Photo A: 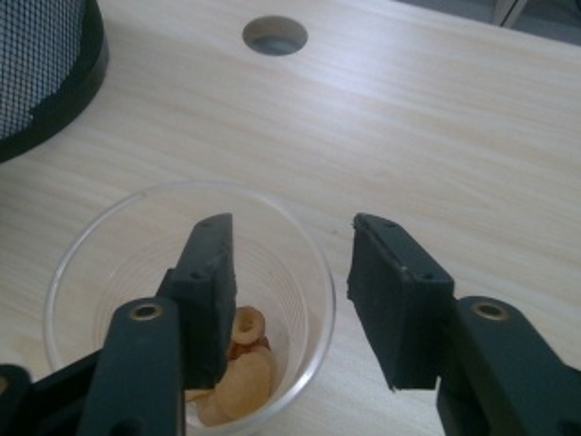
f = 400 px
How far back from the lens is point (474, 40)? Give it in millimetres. 310 millimeters.
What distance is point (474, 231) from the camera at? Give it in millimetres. Depth: 225 millimeters.
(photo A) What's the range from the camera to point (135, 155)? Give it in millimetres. About 232 millimeters.
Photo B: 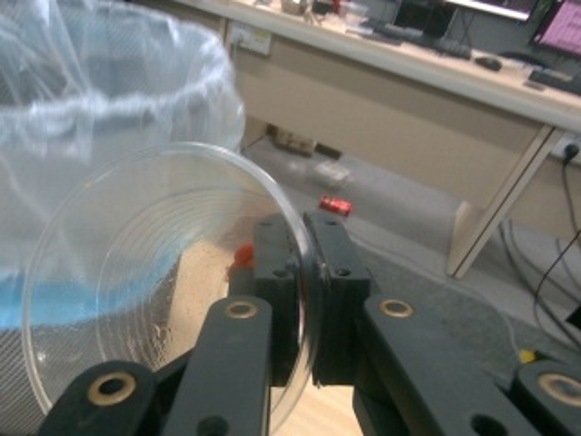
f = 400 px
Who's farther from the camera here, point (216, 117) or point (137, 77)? Point (137, 77) lies farther out.
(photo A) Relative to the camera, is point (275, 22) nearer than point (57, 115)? no
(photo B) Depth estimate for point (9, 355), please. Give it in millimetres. 205 millimeters.
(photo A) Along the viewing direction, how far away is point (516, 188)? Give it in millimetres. Looks like 243 millimeters.
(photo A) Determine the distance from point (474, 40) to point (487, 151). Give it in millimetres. That's roughly 109 millimeters.
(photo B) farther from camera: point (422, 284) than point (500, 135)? yes
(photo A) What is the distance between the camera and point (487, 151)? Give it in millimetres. I'd estimate 255 millimeters.
